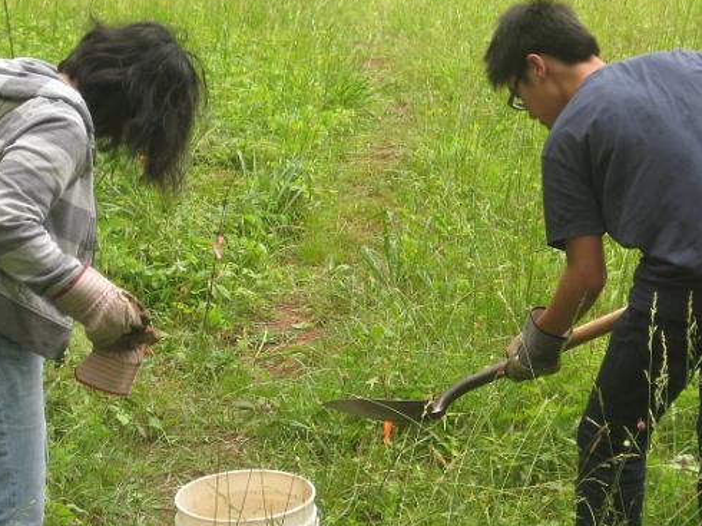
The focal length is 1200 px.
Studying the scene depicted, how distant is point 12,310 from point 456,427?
1994 mm

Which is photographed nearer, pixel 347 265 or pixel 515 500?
pixel 515 500

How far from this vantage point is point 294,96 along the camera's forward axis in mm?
7655

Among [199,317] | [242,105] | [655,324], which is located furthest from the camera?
[242,105]

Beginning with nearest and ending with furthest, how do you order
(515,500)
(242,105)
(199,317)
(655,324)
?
(655,324) < (515,500) < (199,317) < (242,105)

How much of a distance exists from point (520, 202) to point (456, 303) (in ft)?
3.74

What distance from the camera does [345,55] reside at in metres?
8.48

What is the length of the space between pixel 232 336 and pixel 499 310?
1241mm

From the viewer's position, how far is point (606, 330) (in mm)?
3444

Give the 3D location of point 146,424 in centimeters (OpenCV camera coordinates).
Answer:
(-77, 61, 452)

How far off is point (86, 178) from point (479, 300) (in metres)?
2.43

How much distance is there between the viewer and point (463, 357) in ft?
14.7

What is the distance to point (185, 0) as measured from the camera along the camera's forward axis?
9.04 metres

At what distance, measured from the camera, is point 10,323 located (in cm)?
263

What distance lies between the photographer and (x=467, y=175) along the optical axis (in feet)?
20.5

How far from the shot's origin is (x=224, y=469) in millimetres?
4240

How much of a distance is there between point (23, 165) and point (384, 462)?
1.97 meters

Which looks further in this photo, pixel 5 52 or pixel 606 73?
pixel 5 52

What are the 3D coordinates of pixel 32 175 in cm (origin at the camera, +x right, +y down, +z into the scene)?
(-66, -18, 247)

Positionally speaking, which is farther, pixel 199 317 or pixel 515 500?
pixel 199 317

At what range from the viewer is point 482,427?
412cm

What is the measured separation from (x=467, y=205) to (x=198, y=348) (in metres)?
1.64

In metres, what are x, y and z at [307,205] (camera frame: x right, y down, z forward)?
(-0.23, -0.31, 6.44)
